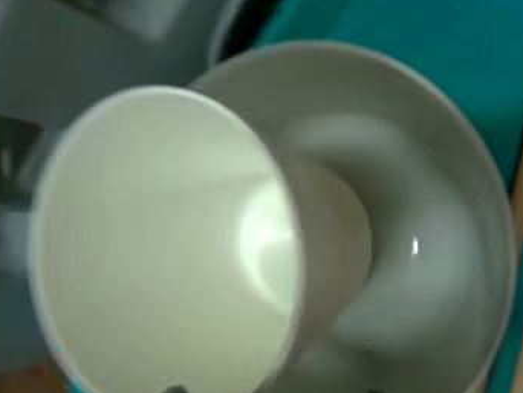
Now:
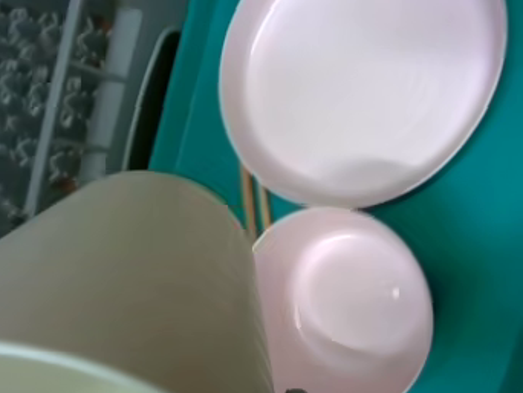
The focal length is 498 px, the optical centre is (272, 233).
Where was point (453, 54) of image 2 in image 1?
out of view
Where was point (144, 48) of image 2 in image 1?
out of view
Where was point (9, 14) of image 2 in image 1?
out of view
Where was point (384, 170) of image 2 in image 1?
out of view
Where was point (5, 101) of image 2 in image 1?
out of view
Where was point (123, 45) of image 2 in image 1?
out of view
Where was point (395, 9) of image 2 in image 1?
out of view
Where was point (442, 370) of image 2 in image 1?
out of view
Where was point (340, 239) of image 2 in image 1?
out of view
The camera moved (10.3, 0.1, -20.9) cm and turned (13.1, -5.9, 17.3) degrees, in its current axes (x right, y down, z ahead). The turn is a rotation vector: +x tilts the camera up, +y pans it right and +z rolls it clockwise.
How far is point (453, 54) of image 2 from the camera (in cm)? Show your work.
In image 1: out of view, so can't triangulate
Depth by eye ~ 28.4 cm
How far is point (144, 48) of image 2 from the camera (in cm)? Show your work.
In image 1: out of view, so can't triangulate
Depth by eye ~ 36.3 cm
